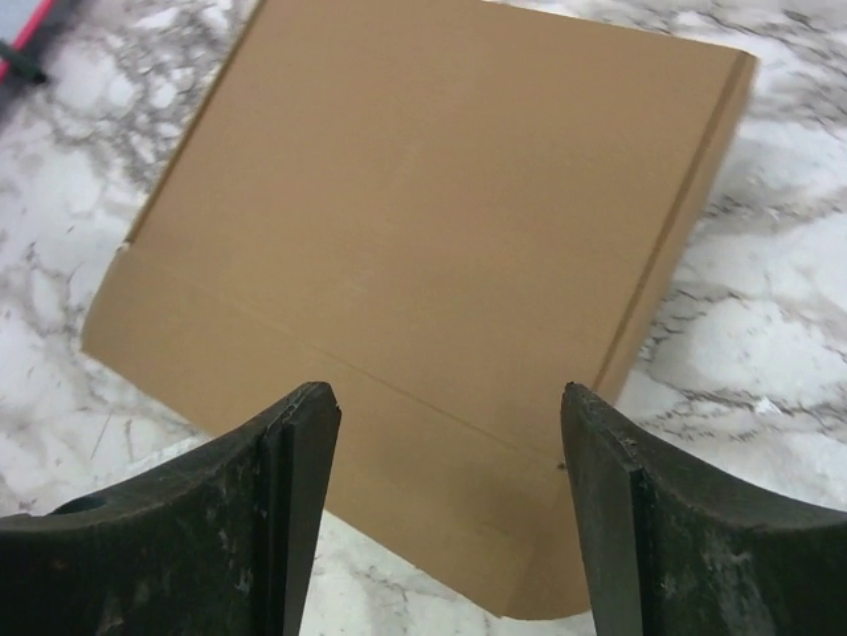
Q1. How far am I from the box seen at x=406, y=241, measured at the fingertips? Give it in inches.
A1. ~4.7 inches.

